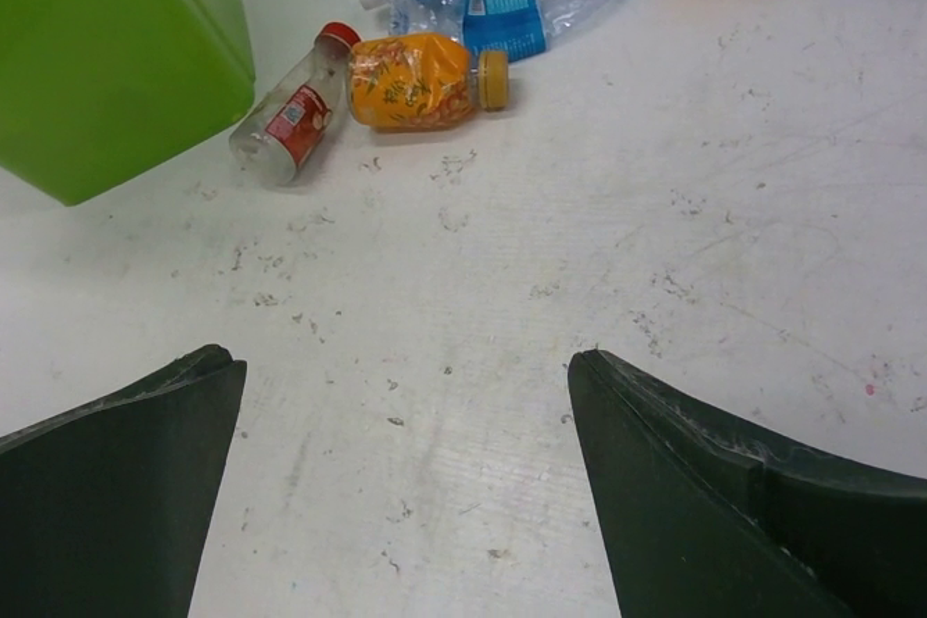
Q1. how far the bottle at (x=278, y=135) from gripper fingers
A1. 13.5 inches from the fingertips.

